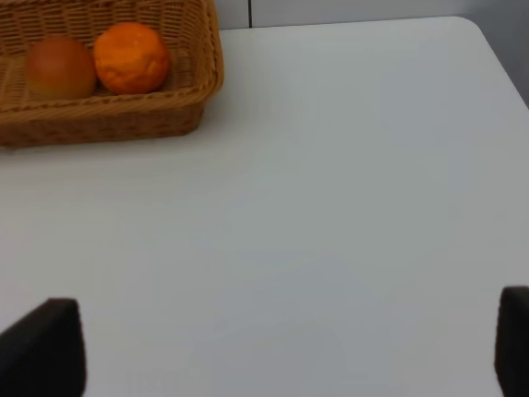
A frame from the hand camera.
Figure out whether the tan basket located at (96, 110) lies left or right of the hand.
left
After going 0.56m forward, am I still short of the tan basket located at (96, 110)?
nope
